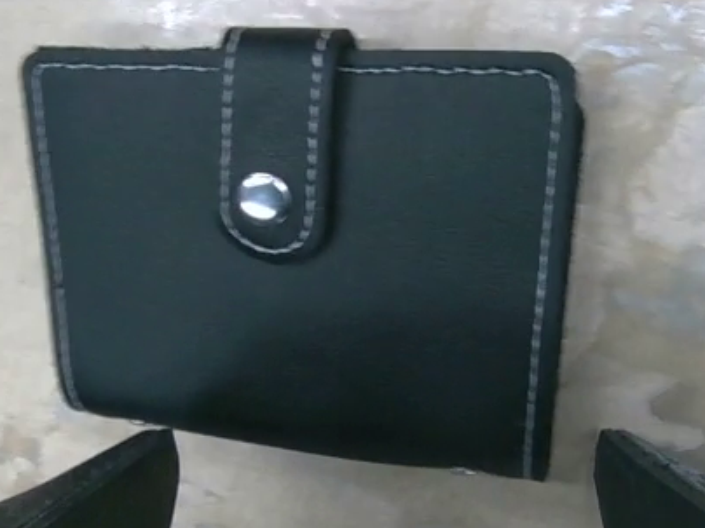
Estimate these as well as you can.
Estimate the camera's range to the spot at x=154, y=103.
Around 14.2 cm

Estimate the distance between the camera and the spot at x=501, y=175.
Around 12.7 cm

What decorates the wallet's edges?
Light grey stitching

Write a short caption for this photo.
A dark wallet with a snap strap lies on a mottled pale surface between two gripper fingers.

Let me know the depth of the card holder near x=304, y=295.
Around 14.1 cm

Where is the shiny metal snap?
The snap is on the strap that folds over the wallet's front.

